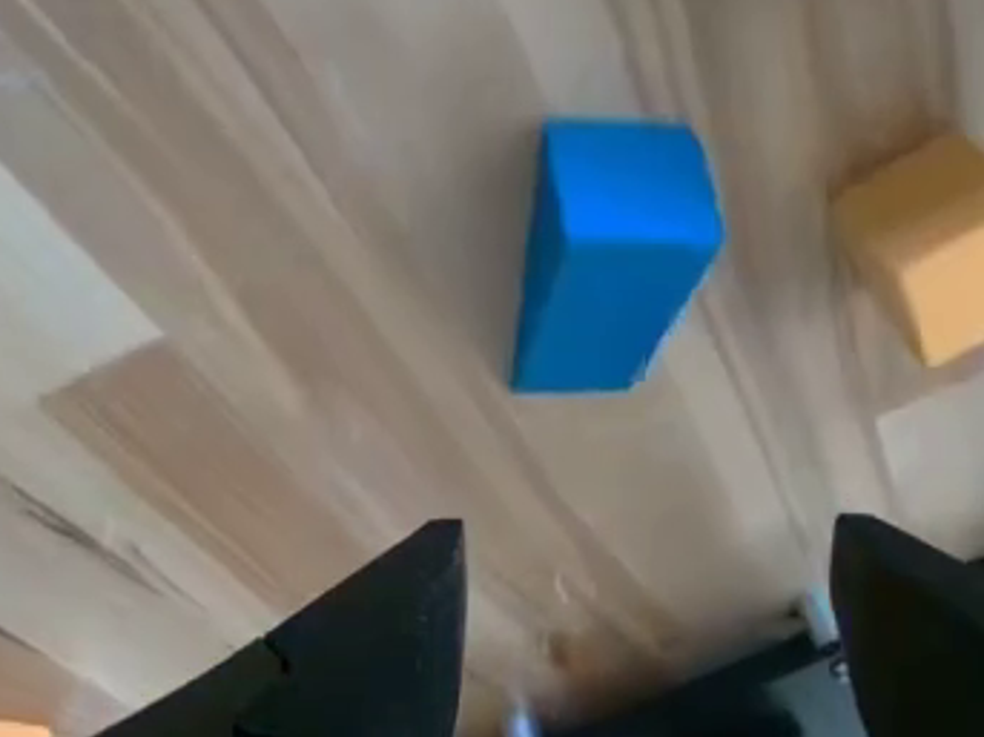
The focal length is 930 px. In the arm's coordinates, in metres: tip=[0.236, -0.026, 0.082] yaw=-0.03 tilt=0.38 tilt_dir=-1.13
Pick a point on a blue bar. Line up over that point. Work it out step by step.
Blue bar: at (612, 250)
Where the gripper would land: (555, 240)
Error right in the picture ≈ 0.010 m
Error up in the picture ≈ -0.002 m
Picture right, in the arm's axes = (cos(yaw), sin(yaw)) = (cos(-0.03), sin(-0.03)) = (1.000, -0.030)
Picture up, in the arm's axes = (-sin(yaw), cos(yaw)) = (0.030, 1.000)
Move = error right × picture right + error up × picture up = 0.010 × (1.000, -0.030) + (-0.002) × (0.030, 1.000) = (0.010, -0.002) m
Target = tip + move = (0.236, -0.026) + (0.010, -0.002) = (0.246, -0.028) m
Distance to move = √(0.010² + (-0.002)²) = 0.010 m
Lined up already (within 0.02 m)? 0.010 < 0.02, so yes
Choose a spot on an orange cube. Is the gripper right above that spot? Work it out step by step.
Orange cube: at (942, 250)
Where the gripper would land: (555, 240)
Error right in the picture ≈ 0.073 m
Error up in the picture ≈ -0.007 m
Picture right, in the arm's axes = (cos(yaw), sin(yaw)) = (cos(-0.03), sin(-0.03)) = (1.000, -0.030)
Picture up, in the arm's axes = (-sin(yaw), cos(yaw)) = (0.030, 1.000)
Move = error right × picture right + error up × picture up = 0.073 × (1.000, -0.030) + (-0.007) × (0.030, 1.000) = (0.073, -0.009) m
Target = tip + move = (0.236, -0.026) + (0.073, -0.009) = (0.309, -0.035) m
Distance to move = √(0.073² + (-0.009)²) = 0.074 m
Lined up (within 0.02 m)? 0.074 ≥ 0.02, so no
